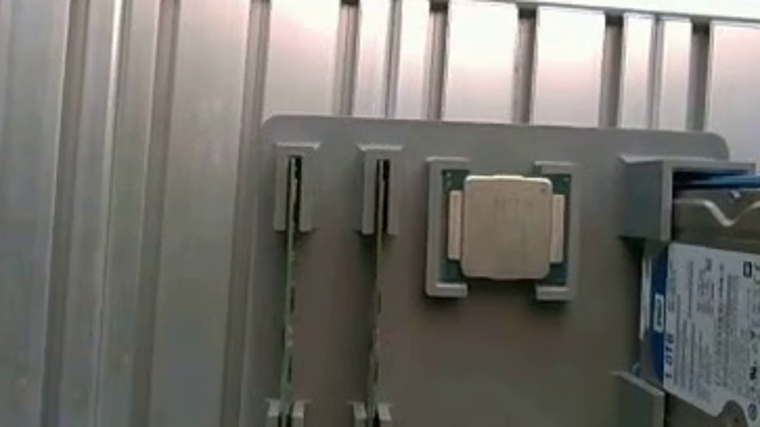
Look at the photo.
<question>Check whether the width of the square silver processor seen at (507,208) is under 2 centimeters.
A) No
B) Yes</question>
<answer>A</answer>
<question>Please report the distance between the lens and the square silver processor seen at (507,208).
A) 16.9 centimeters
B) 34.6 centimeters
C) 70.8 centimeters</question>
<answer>B</answer>
